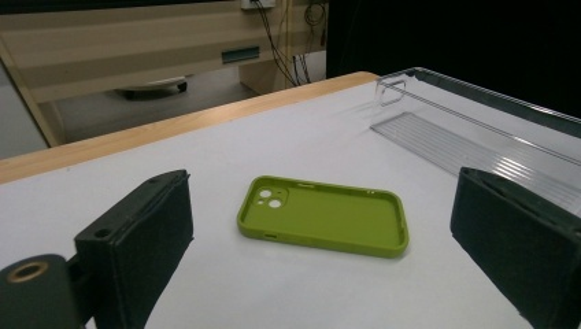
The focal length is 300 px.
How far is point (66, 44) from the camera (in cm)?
110.2
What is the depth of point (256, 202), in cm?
30.2
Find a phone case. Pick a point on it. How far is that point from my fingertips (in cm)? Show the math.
Where the fingertips would meet: at (316, 184), depth ≈ 11.4 cm
Phone case: at (324, 214), depth ≈ 28.9 cm
Forward = object depth - fingertip depth = 28.9 - 11.4 = 17.5 cm
Right of the fingertips ≈ 2.2 cm
Down from the fingertips ≈ 4.1 cm
Distance = sqrt(forward^2 + right^2 + down^2) = sqrt(17.5^2 + 2.2^2 + 4.1^2) = 18.1 cm
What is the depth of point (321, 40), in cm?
171.2
